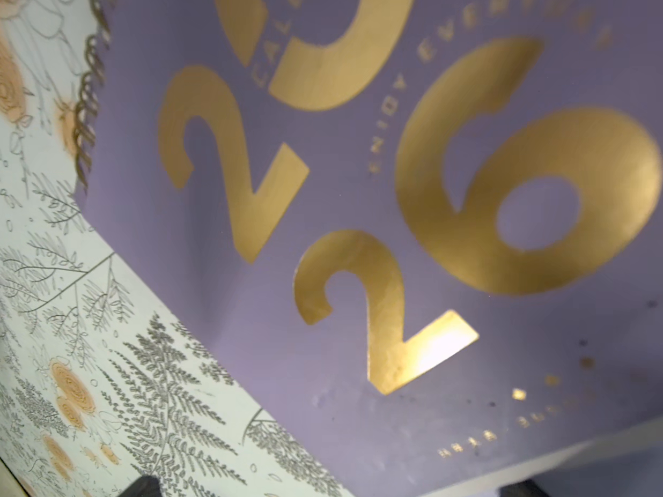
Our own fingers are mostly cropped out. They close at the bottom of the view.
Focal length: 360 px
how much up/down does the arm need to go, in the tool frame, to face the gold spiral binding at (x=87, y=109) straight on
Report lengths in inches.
3.3 up
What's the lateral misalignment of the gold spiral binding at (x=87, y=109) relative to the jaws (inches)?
3.0 left
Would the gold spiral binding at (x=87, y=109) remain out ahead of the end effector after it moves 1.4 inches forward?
yes
